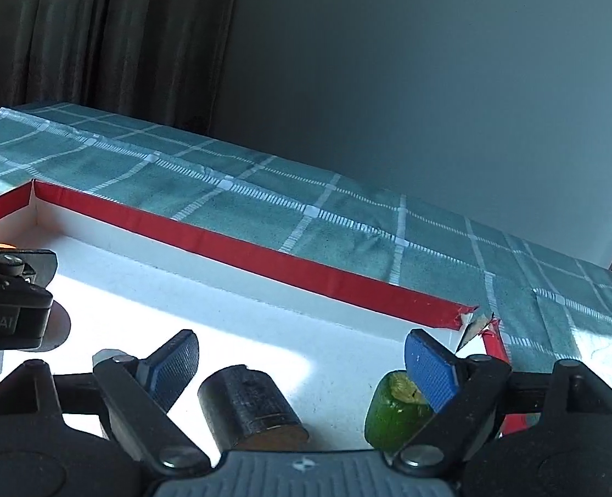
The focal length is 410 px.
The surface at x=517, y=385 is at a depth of 9 centimetres.
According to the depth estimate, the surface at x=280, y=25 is 106 centimetres from the camera.
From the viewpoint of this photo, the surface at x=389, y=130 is 102 centimetres away.
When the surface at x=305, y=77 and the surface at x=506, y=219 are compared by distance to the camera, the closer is the surface at x=506, y=219.
